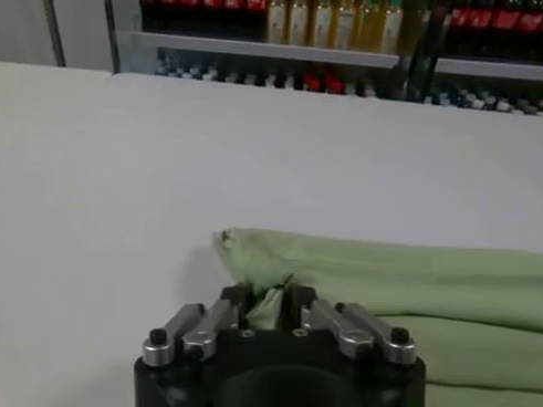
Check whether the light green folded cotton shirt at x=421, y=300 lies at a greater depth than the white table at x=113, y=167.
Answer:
No.
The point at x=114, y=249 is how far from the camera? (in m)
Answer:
0.262 m.
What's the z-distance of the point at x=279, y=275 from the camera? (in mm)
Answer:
254 mm.
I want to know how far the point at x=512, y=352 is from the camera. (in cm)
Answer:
22.4 cm.
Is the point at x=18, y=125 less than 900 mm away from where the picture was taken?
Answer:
Yes.
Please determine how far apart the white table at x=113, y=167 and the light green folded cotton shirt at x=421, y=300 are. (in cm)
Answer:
29.5 cm.
